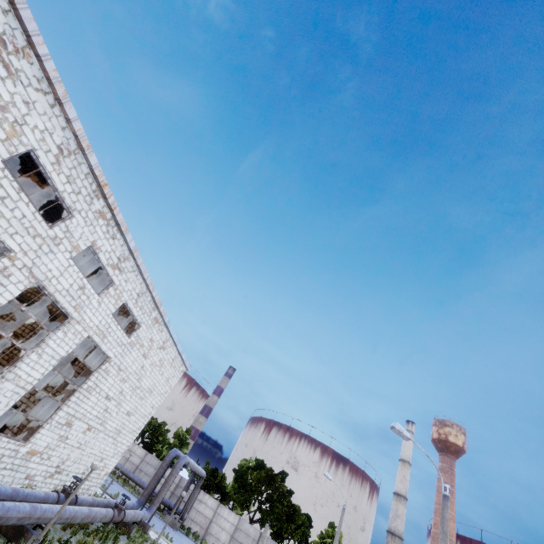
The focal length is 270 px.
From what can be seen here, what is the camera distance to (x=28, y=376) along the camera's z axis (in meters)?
12.4

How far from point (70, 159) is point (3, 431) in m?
15.1

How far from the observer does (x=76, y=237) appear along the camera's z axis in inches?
474

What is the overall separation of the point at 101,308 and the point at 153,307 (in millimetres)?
4172

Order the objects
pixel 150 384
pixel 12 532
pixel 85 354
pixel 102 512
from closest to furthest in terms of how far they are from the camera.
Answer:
pixel 12 532, pixel 102 512, pixel 85 354, pixel 150 384

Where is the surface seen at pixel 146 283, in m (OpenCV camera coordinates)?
(-7.81, 0.71, 16.94)

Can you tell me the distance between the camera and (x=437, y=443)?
67875 mm

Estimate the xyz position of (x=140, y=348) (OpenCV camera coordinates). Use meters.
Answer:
(-9.20, 5.33, 19.06)

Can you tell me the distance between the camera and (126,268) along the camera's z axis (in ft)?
50.1

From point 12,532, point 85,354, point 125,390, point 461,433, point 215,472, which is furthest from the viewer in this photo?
point 461,433

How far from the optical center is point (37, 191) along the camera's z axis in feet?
46.5

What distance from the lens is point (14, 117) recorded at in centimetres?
878

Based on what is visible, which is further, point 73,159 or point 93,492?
point 93,492

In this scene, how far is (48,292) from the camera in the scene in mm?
11938

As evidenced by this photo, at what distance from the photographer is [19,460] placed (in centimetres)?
1353

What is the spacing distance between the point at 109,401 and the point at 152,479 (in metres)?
8.61

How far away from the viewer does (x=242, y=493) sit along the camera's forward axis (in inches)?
1425

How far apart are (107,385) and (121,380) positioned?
3.57 ft

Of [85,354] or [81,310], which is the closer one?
[81,310]

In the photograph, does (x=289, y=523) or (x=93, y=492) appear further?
(x=289, y=523)

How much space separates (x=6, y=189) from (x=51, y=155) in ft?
6.31

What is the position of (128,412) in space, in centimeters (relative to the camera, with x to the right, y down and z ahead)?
(-1084, 1065, 2059)

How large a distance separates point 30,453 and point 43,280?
31.7 feet
